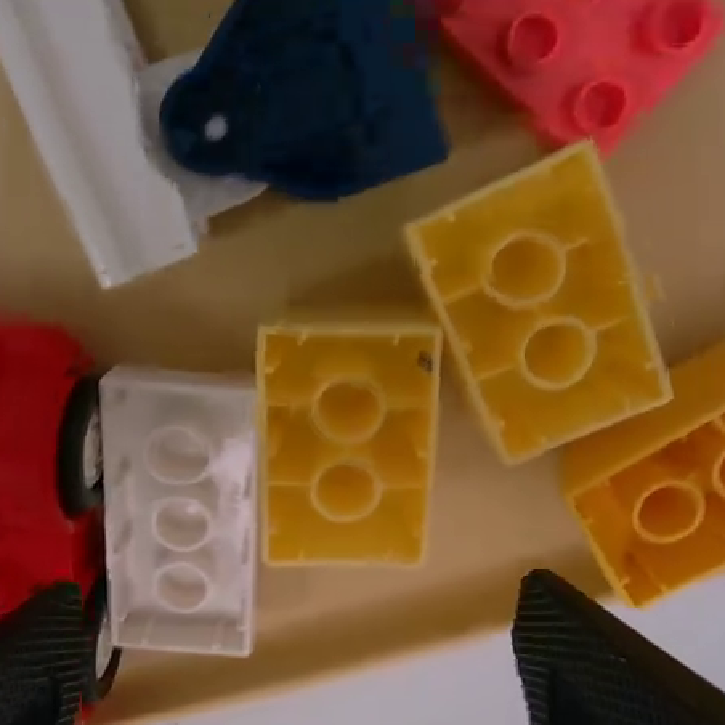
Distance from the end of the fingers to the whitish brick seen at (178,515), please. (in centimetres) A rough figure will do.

5

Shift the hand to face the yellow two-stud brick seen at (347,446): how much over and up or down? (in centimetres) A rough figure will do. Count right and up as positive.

[1, 1]

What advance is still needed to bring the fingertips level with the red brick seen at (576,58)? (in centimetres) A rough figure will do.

5

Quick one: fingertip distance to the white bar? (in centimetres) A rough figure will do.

8

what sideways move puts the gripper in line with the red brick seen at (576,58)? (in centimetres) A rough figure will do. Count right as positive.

5

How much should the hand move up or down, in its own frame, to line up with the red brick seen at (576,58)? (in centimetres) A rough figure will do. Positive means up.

8

